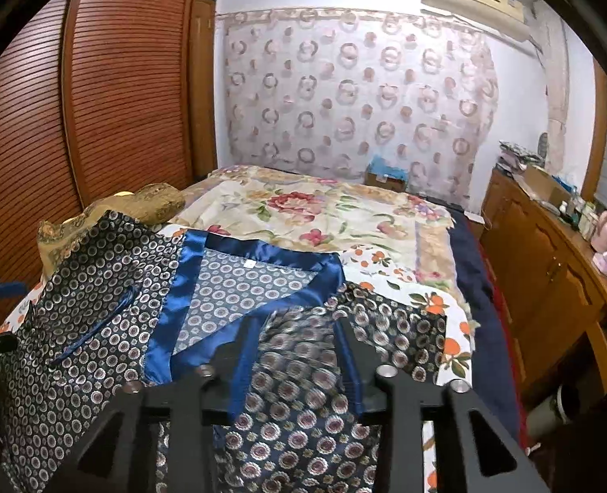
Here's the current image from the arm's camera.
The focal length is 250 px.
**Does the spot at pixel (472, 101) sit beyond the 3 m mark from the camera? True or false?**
false

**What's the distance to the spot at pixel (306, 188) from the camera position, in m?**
1.209 m

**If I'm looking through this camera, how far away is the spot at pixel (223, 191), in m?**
1.090 m

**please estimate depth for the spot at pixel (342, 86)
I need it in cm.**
162.9 cm

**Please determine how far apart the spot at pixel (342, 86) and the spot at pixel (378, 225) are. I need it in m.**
1.296 m

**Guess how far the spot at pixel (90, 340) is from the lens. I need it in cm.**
20.9 cm

